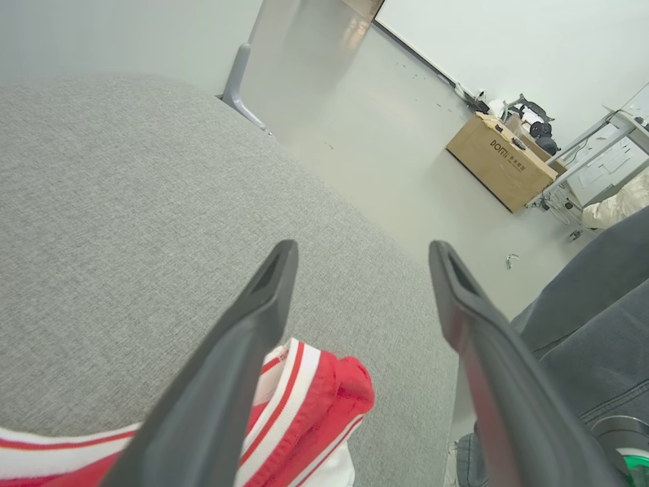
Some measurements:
**Question:** Estimate how far from the lens the spot at pixel (314, 92) is. Measure in centimeters. Answer in JSON.
**Answer:** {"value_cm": 163.6}

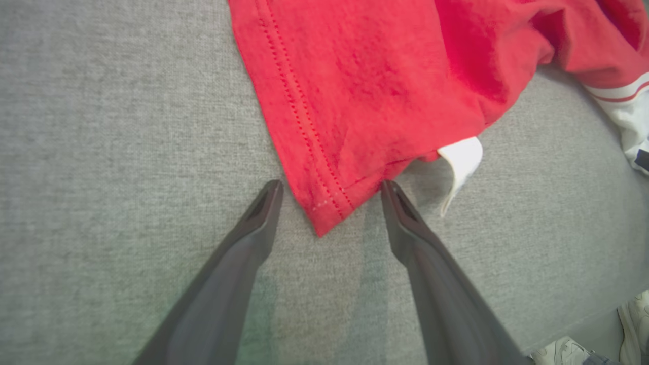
**Question:** Estimate how far from the lens the spot at pixel (169, 143) is. Measure in centimeters. Answer in JSON.
**Answer:** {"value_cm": 8.8}

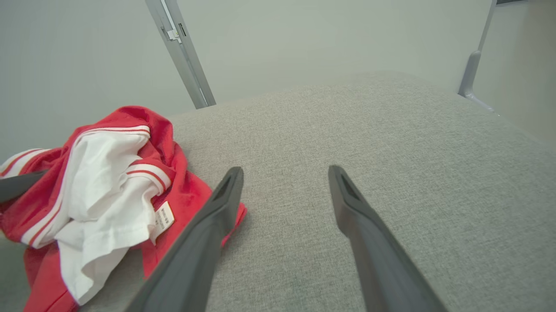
**Question:** Estimate how far from the lens the spot at pixel (272, 72) is. Measure in centimeters. Answer in JSON.
**Answer:** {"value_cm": 71.7}

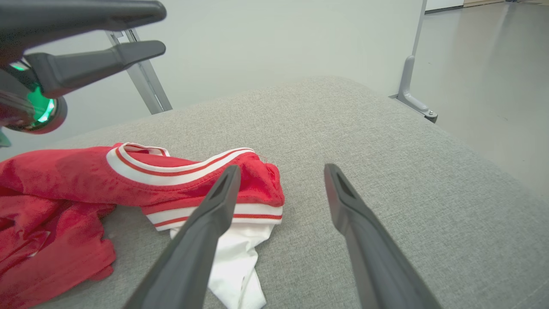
**Question:** Estimate how far from the lens the spot at pixel (119, 219) is. Measure in centimeters. Answer in JSON.
**Answer:** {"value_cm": 21.3}

